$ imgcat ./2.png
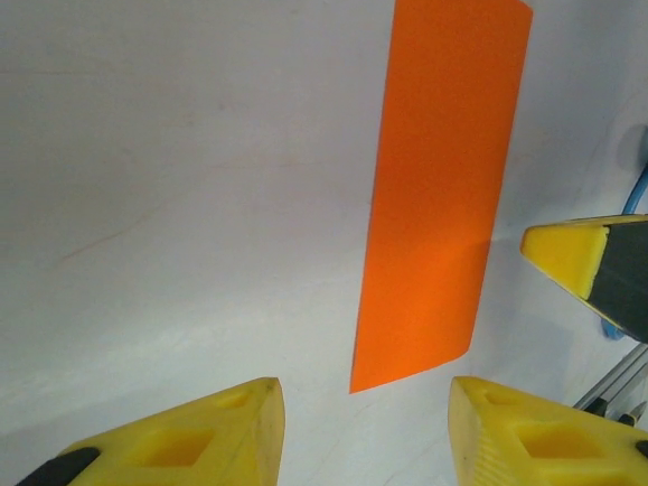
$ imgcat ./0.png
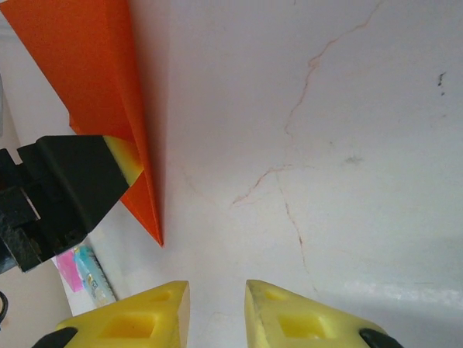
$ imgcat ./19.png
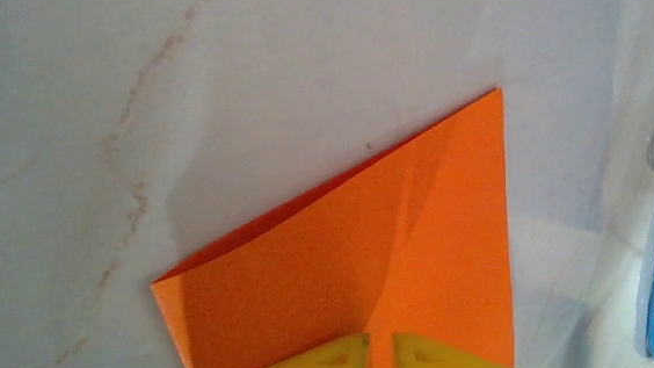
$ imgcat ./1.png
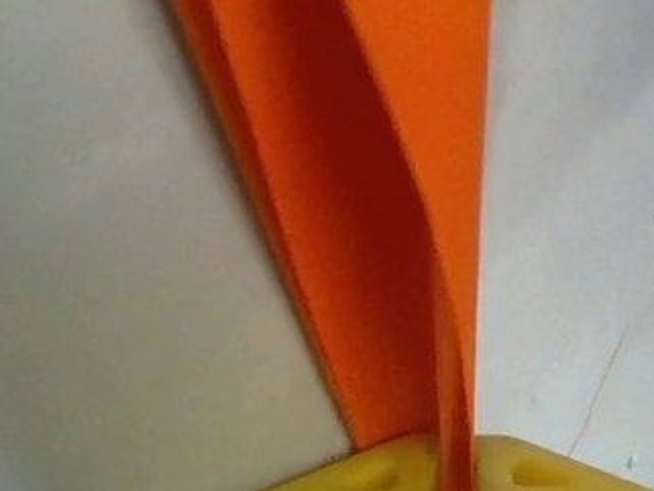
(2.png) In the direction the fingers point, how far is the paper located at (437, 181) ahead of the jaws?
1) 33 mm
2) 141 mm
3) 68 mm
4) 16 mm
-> 2
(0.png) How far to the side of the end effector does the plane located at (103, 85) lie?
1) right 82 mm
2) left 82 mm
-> 2
